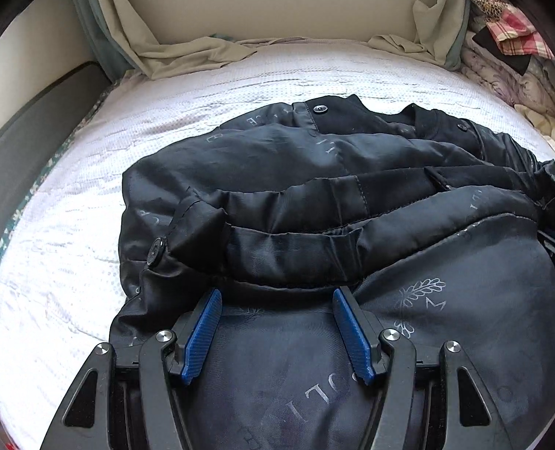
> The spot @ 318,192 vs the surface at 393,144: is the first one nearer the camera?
yep
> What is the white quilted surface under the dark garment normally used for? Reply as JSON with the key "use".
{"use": "sleeping or resting on"}
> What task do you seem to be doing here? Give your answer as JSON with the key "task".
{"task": "handling or folding a black garment on a bed"}
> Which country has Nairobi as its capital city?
Nairobi is the capital city of Kenya.
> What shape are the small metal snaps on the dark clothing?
They are round.
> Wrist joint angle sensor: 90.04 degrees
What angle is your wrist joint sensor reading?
90.04 degrees
